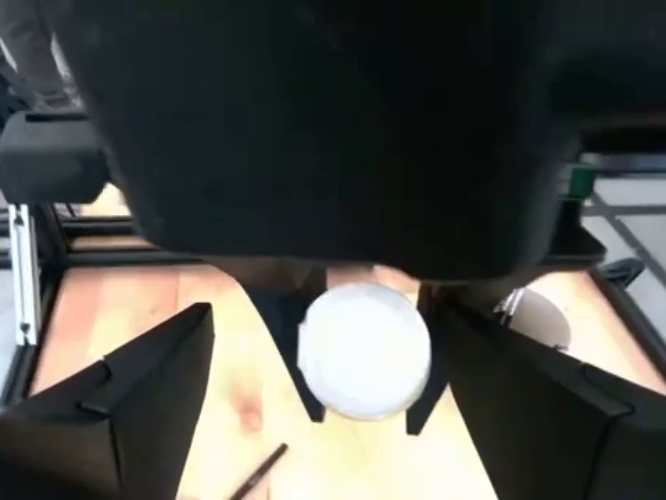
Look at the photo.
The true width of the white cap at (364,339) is 1.1 in.
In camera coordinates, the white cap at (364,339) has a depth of 3.7 in.
